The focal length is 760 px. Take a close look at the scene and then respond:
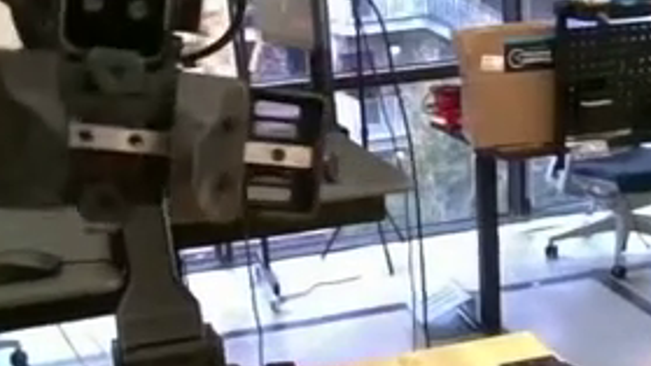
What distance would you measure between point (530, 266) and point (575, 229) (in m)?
0.278

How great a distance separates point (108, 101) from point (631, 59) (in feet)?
7.315

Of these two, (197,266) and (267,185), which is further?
(197,266)

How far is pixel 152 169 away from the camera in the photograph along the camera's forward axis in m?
0.330

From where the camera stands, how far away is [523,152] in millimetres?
2377

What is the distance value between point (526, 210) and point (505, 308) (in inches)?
31.47

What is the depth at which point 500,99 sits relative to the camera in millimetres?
2370

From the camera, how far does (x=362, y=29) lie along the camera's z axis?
3.601m

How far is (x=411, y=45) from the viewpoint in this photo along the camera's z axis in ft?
12.113

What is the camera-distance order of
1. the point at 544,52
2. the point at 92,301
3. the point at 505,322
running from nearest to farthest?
the point at 92,301 → the point at 544,52 → the point at 505,322

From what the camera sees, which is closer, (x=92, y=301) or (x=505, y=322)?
(x=92, y=301)

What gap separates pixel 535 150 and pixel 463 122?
0.287 m

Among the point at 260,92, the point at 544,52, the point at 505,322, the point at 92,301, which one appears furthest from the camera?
the point at 505,322

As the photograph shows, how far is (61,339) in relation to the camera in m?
3.122

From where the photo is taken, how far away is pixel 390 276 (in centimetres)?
342.9

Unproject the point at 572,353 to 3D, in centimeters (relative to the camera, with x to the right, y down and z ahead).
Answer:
(88.9, 61.1, 263.3)

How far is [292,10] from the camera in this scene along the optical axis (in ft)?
3.836

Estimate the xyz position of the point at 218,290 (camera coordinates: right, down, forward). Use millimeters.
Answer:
(-486, 493, 3439)

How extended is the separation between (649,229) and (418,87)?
4.185 feet

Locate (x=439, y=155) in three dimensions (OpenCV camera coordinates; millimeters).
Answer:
(551, -128, 3643)

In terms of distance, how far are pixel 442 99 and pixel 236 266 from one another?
1.344m

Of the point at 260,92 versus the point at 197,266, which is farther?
the point at 197,266

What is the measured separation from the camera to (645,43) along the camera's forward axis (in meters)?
2.283
